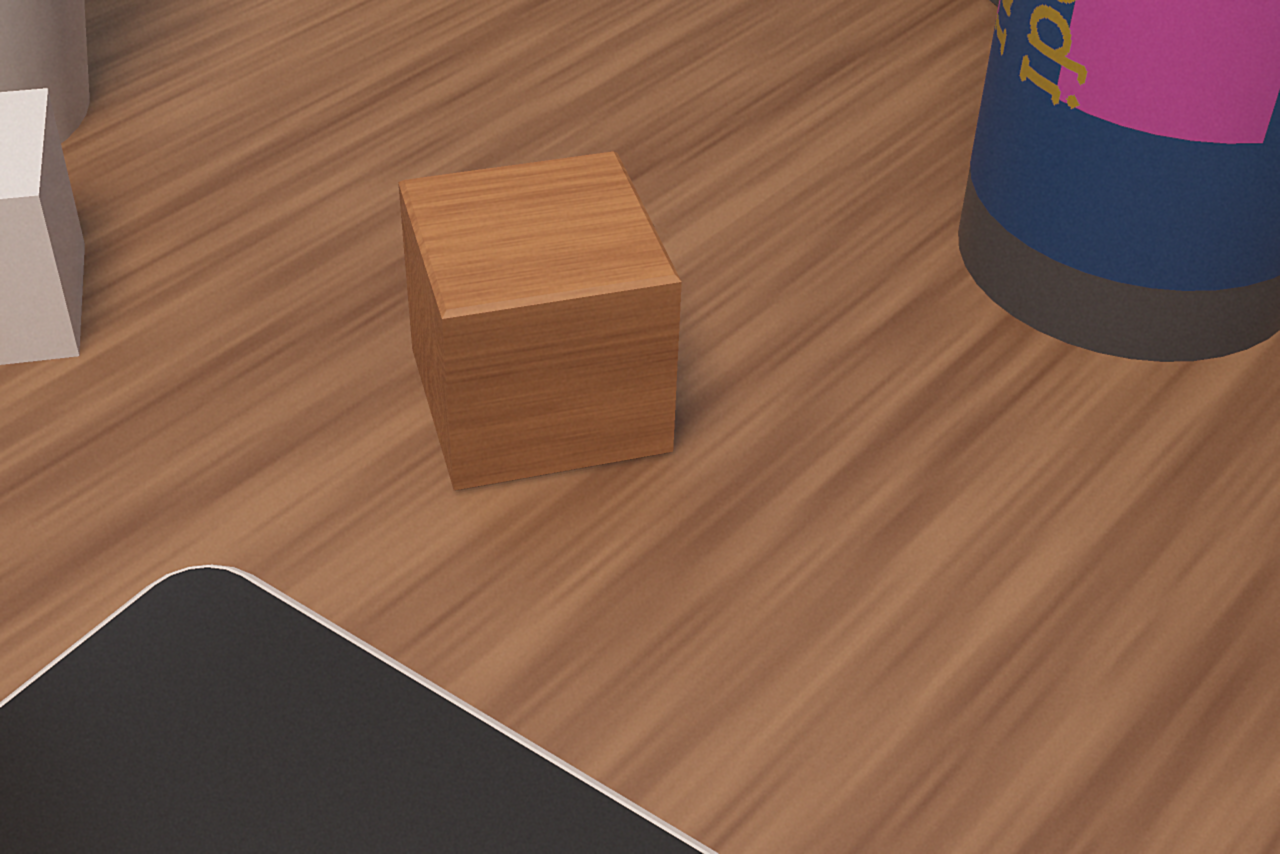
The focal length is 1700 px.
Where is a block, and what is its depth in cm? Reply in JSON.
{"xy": [540, 317], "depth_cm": 24.0}
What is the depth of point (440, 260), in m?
0.244
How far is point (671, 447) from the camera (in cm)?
26.4
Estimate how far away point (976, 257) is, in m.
0.299
